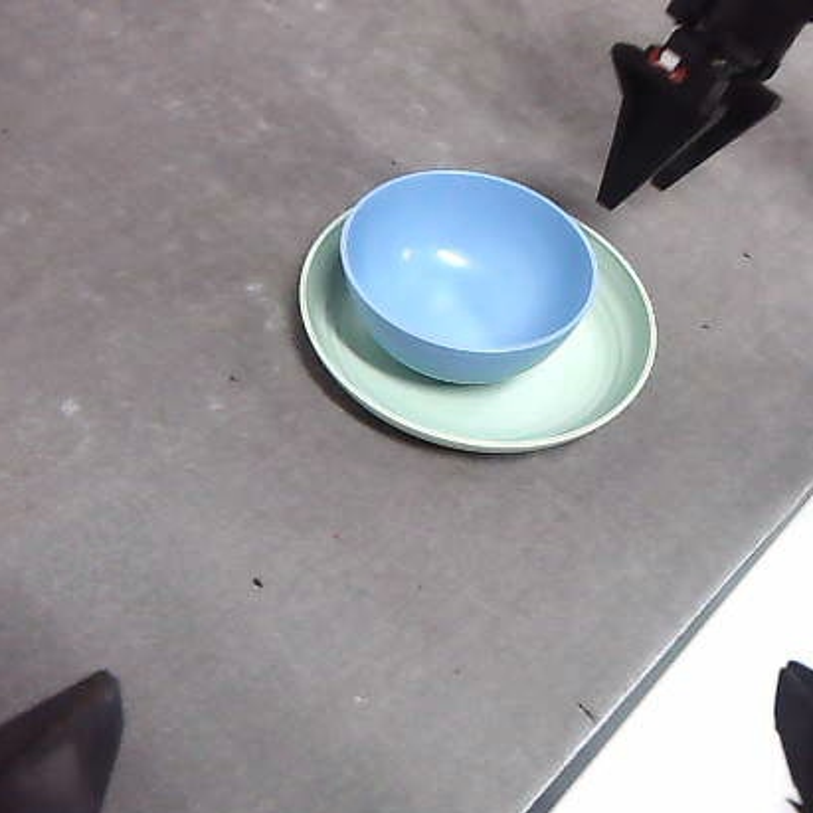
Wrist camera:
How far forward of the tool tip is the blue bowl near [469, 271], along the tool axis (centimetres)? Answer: 43.0 cm
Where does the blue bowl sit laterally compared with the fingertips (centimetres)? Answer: right 0.9 cm
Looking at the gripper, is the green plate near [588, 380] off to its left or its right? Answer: right
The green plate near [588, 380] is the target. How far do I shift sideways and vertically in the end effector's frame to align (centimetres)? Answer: right 7.6 cm; down 5.6 cm
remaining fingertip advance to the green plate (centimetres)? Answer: 38.8 cm
